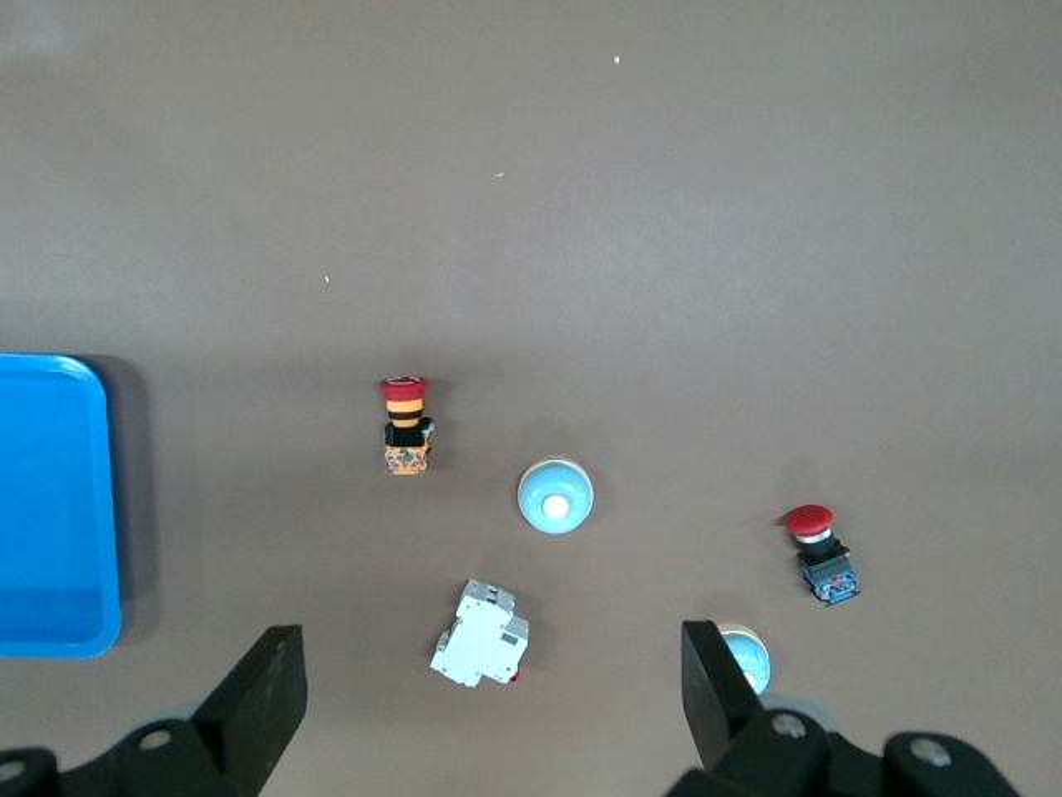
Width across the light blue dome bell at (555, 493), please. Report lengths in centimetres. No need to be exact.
6

